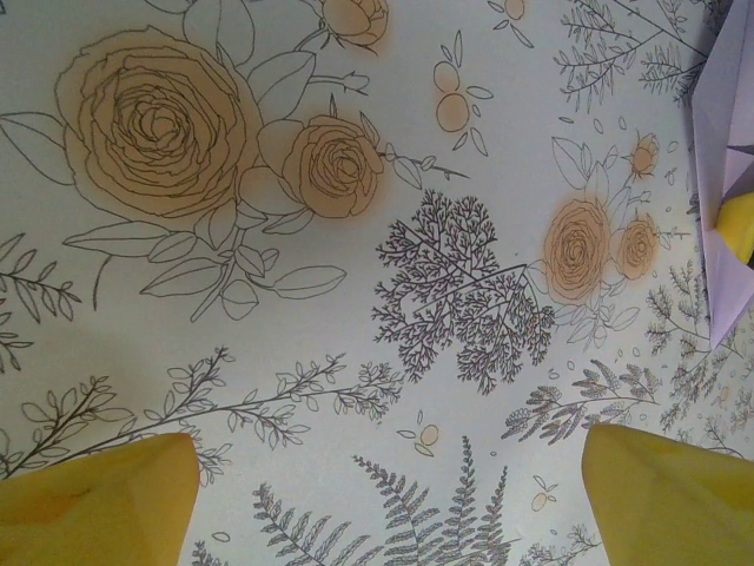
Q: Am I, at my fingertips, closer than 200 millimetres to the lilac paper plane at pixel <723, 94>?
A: no
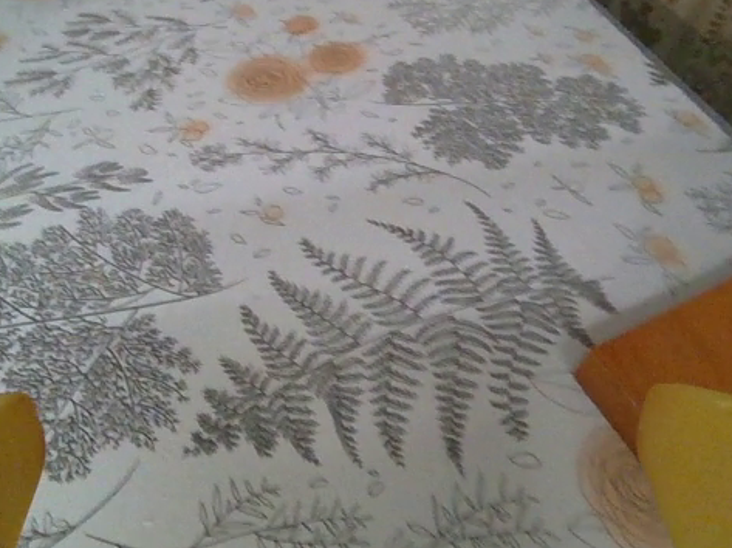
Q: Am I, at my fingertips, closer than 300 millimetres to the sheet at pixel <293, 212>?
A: yes
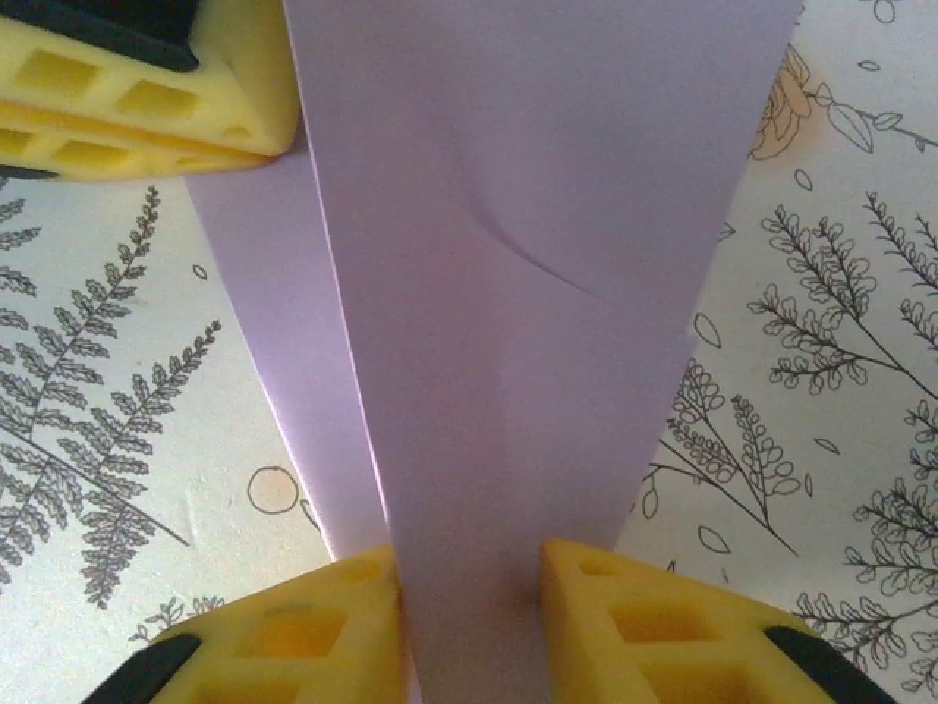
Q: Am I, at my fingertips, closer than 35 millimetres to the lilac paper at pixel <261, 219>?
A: no
